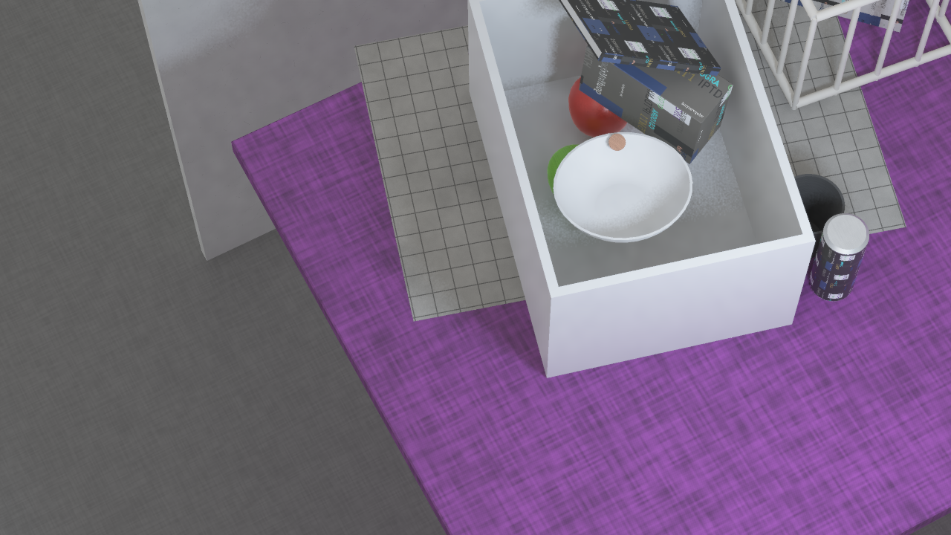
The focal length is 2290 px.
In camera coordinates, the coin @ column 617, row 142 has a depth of 267 cm.
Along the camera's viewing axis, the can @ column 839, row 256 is 263 cm out.
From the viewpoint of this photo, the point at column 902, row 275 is 275 cm away.
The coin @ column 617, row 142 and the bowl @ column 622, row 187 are 5 cm apart.
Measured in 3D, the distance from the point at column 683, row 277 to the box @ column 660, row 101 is 24 cm.
